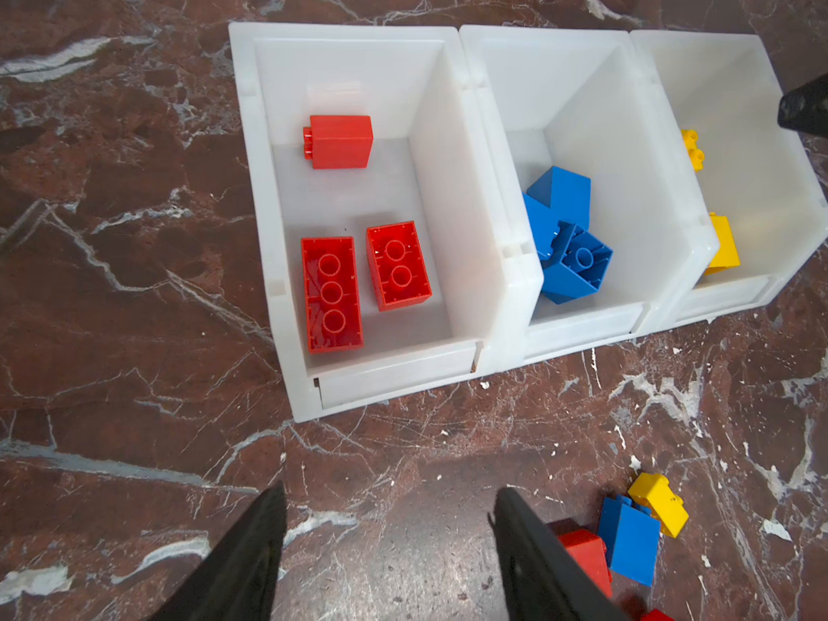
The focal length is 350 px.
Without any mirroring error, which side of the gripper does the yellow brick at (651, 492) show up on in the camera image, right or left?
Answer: Right.
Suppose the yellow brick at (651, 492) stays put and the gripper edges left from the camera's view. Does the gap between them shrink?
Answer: No.
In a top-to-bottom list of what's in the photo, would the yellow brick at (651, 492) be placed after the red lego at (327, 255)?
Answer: Yes.
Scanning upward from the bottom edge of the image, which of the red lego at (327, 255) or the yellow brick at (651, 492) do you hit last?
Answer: The red lego.
